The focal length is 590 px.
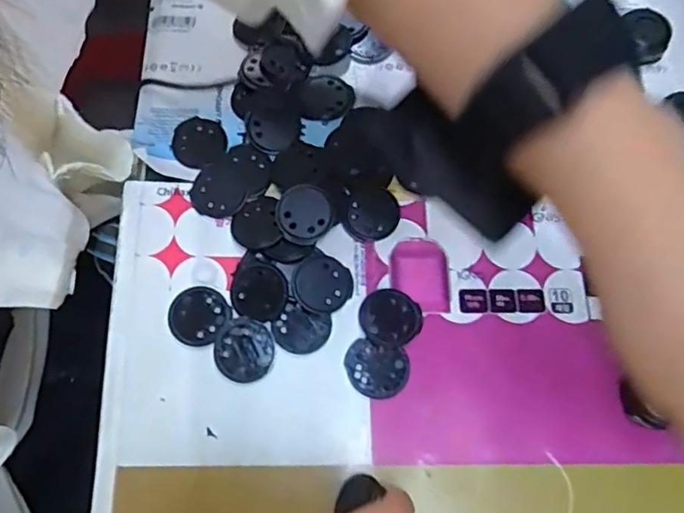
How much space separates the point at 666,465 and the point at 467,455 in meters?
0.093

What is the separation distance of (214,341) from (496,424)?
0.461 ft

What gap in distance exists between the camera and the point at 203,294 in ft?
0.963

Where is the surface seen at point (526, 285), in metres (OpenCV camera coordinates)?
(0.094, 0.015, 0.308)

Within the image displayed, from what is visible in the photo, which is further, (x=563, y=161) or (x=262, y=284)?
(x=262, y=284)

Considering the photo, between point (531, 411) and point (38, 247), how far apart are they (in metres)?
0.239

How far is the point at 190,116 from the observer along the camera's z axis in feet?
1.075

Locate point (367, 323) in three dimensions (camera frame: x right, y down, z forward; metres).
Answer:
(0.013, 0.033, 0.295)

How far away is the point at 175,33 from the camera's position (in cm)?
34.6

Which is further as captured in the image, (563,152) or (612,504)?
(612,504)

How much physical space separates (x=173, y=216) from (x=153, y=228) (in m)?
0.012

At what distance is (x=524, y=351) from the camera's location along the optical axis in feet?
0.976

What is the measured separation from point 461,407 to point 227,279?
13.1 centimetres

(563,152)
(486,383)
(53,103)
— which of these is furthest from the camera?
(486,383)

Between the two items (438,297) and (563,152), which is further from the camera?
(438,297)

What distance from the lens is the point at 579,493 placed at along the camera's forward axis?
277mm

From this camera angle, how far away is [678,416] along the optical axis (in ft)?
0.676

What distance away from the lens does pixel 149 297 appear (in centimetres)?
29.3

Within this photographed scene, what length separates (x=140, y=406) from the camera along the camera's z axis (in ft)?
0.908

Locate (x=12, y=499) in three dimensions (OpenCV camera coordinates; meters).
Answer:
(-0.172, 0.127, 0.301)

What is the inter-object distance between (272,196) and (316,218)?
0.030 metres

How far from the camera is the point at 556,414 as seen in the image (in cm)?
28.8

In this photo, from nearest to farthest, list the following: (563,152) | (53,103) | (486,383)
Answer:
1. (563,152)
2. (53,103)
3. (486,383)
